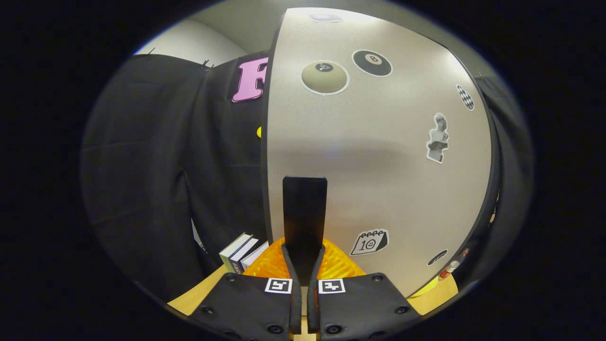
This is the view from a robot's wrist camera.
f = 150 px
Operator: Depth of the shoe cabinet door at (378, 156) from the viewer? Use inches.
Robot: The camera is 5.4 in from the shoe cabinet door at (378, 156).
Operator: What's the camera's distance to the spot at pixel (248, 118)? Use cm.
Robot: Roughly 64.8 cm from the viewpoint.
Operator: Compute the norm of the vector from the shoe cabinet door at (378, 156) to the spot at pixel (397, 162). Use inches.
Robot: It's about 0.9 in.
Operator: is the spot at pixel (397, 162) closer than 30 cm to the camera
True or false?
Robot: true
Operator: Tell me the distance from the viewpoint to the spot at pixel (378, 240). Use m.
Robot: The camera is 0.156 m from the spot at pixel (378, 240).
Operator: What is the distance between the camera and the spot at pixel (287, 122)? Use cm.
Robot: Somewhere near 13.7 cm.
